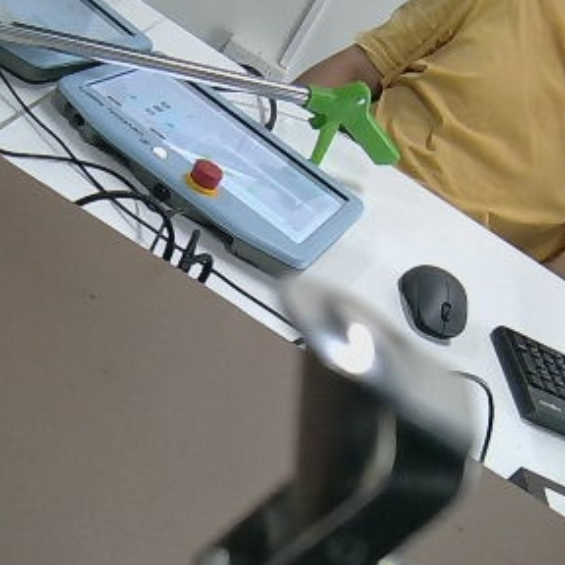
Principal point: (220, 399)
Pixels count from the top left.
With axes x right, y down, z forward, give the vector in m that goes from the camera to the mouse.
0.226, -0.109, 0.955
